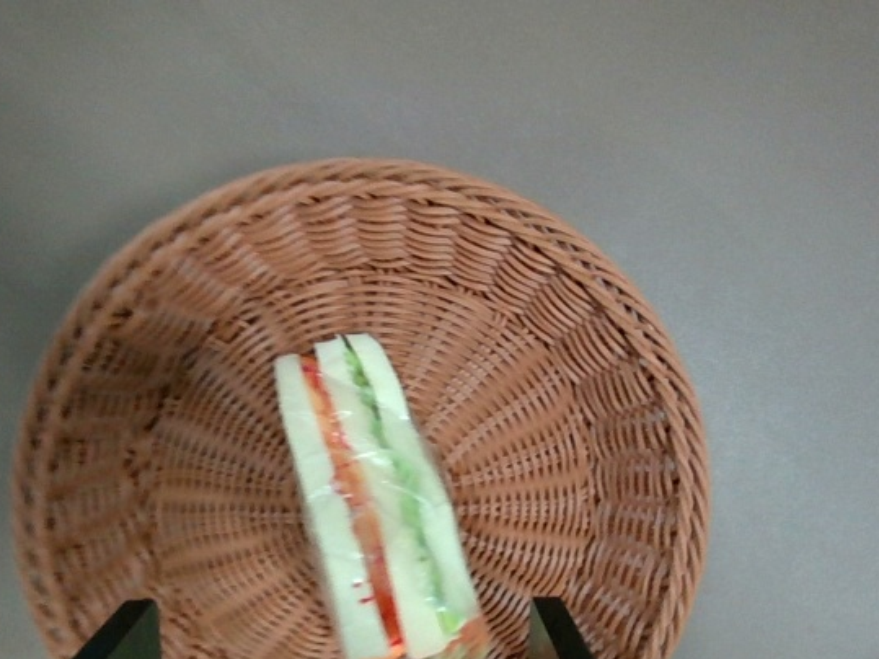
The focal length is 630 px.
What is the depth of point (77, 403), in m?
0.261
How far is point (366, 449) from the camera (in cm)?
24.0
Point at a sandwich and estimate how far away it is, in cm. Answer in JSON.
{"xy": [410, 623], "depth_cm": 19.5}
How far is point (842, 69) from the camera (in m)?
0.298
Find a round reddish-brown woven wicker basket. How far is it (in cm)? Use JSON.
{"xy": [547, 387], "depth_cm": 30.1}
